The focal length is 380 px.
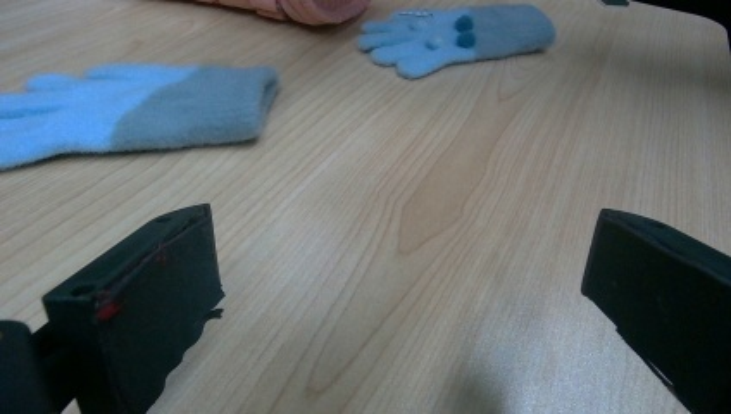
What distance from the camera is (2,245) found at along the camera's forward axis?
137mm

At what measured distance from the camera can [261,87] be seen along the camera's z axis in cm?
19.4

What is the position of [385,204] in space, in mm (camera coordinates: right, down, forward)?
(8, -1, 160)

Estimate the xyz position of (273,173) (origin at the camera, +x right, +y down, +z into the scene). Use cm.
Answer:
(-4.2, -1.5, 16.9)

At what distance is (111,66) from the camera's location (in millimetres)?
207

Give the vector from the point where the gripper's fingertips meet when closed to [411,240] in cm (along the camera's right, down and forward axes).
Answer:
(0.8, 0.6, 3.5)

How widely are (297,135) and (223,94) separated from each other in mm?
43

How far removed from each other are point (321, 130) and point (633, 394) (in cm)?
16.3

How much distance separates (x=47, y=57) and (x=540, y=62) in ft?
1.030

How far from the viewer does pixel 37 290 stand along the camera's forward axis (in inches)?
4.95

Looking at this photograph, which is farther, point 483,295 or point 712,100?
point 712,100

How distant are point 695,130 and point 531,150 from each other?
106 mm

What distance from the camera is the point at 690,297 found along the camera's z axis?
62 mm

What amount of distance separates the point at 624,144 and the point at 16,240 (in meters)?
0.279

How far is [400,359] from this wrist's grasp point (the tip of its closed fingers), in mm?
40

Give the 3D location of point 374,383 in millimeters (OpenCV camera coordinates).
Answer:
(3, 53, 112)

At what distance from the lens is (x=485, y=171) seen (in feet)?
0.583

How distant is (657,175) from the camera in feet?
0.599

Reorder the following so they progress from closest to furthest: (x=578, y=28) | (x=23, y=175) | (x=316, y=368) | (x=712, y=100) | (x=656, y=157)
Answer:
(x=316, y=368) < (x=23, y=175) < (x=656, y=157) < (x=712, y=100) < (x=578, y=28)

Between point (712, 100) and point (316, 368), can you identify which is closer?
point (316, 368)

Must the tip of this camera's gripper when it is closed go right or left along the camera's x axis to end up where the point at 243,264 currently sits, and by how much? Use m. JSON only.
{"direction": "left", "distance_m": 0.054}

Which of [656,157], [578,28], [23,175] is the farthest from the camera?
[578,28]

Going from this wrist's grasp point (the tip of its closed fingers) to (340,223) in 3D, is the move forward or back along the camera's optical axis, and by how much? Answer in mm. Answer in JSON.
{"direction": "forward", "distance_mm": 38}

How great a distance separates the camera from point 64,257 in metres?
0.135

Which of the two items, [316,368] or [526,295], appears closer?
[316,368]

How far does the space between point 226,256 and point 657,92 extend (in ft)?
0.894

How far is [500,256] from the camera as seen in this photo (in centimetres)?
14.5
